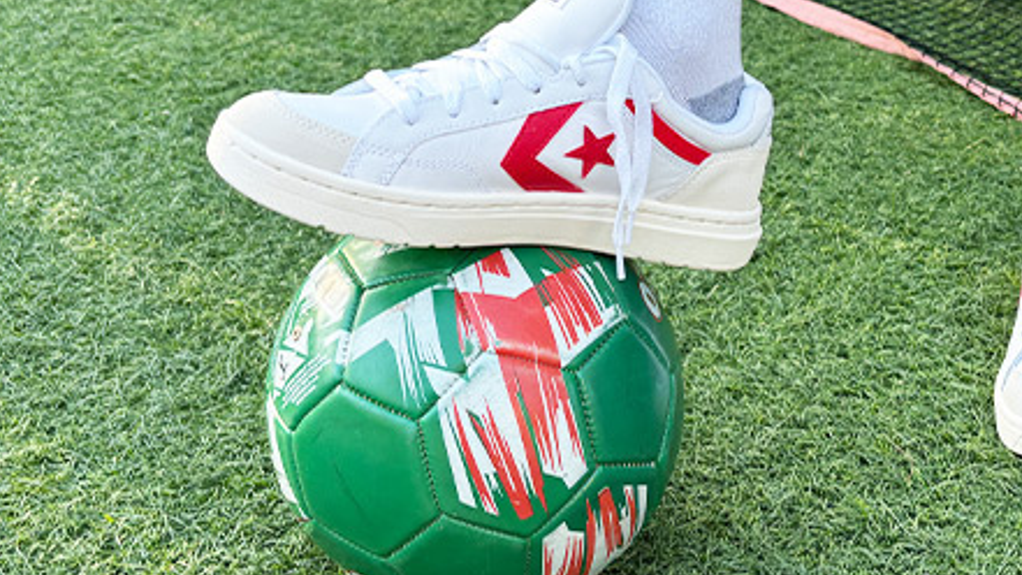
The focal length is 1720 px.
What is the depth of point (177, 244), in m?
1.158
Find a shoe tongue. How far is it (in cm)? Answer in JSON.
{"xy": [578, 10], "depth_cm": 87.6}
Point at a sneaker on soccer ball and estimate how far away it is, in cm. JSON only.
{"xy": [513, 144], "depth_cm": 85.7}
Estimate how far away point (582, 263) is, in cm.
88.0
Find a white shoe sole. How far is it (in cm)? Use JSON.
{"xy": [494, 209], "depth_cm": 85.0}
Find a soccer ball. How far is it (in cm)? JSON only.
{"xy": [471, 420], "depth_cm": 81.3}
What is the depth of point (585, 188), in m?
0.873
